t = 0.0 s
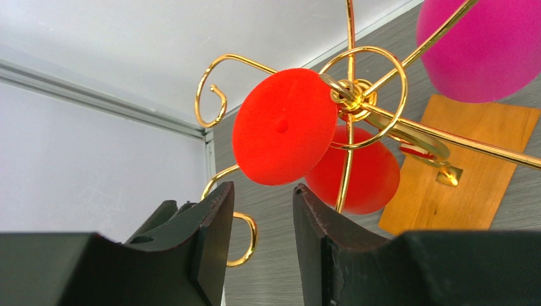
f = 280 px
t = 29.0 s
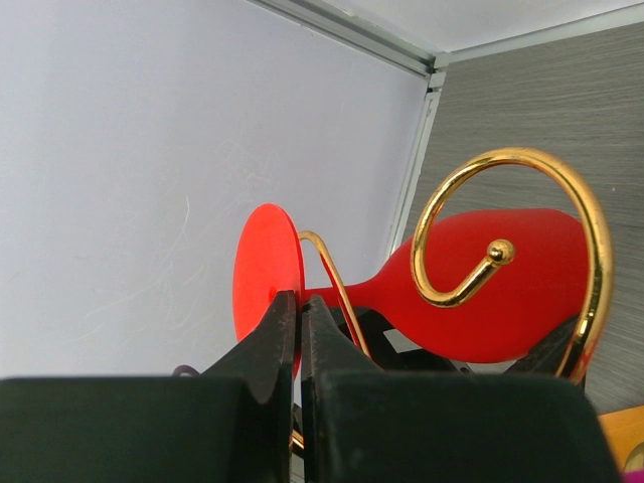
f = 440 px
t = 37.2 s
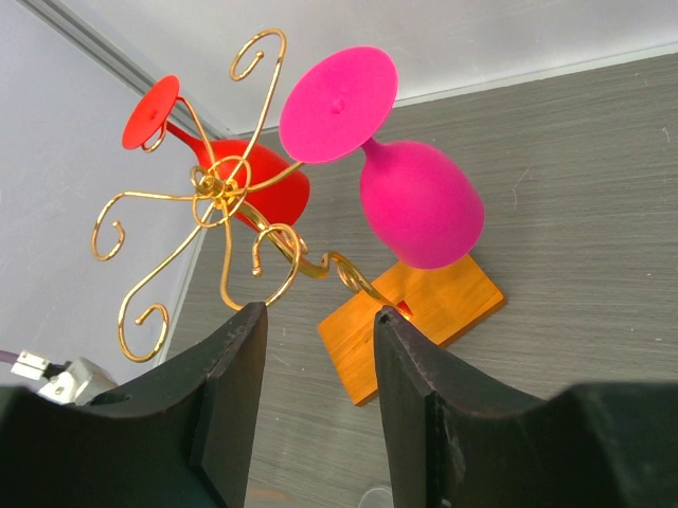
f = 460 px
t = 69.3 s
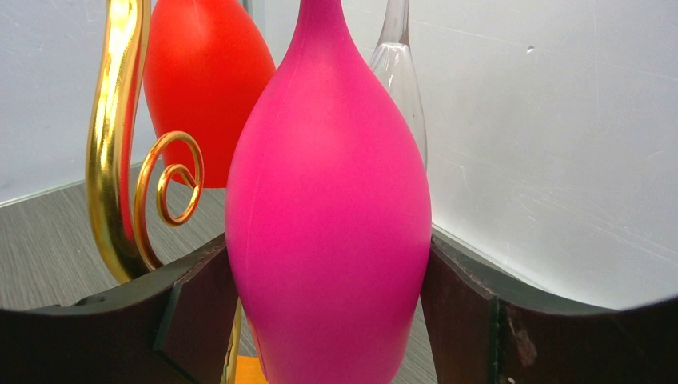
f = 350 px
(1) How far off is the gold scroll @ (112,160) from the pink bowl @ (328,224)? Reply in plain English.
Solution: My estimate is 5.5cm.
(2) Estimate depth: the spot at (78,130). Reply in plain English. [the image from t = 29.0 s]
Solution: Depth: 50.7cm.
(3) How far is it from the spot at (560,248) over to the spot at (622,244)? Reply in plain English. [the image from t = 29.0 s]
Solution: 22.4cm
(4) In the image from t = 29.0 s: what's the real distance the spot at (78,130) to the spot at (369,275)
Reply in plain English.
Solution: Close to 48.1cm.
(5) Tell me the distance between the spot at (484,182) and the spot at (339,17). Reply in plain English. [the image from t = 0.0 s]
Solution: Roughly 35.4cm in a straight line.
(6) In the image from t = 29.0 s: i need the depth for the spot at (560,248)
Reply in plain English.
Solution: Looks like 22.1cm.
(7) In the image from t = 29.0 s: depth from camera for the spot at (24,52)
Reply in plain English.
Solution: Somewhere near 46.8cm.
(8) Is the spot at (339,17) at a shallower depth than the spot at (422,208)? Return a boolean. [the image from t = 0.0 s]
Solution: false
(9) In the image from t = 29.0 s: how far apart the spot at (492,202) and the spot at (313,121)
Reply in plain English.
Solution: ~28.0cm
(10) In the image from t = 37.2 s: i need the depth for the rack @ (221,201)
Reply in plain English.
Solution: About 32.2cm.
